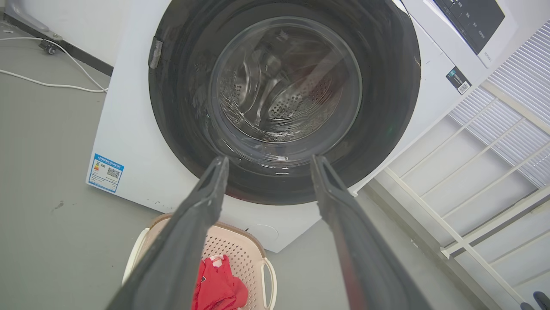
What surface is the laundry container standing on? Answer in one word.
Floor
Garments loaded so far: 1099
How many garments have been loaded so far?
1099 garments
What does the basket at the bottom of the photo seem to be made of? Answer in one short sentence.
It seems to be made of plastic.
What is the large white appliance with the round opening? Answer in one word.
Washer
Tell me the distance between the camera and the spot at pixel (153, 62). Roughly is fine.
Around 35 cm.
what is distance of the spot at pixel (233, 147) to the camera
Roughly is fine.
Around 51 cm.
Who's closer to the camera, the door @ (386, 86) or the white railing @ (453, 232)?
The door.
